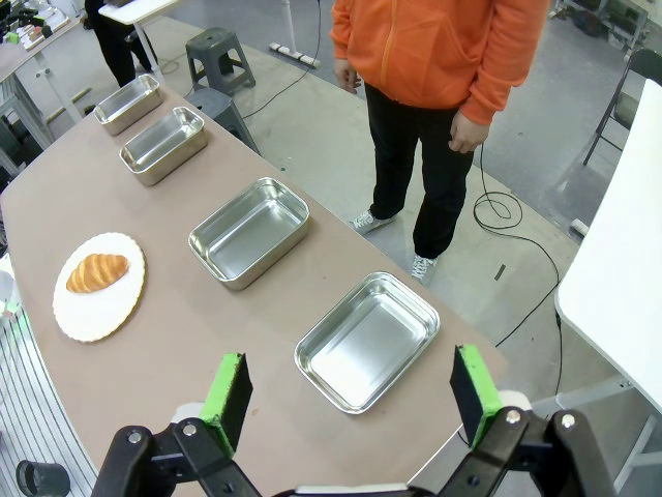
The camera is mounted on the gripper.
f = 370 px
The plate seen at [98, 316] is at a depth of 56.9 centimeters.
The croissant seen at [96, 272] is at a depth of 59.0 centimeters.
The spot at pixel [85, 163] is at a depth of 78.3 centimeters.
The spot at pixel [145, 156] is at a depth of 74.9 centimeters.
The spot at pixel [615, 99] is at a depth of 148.0 centimeters.
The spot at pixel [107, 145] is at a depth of 80.6 centimeters.
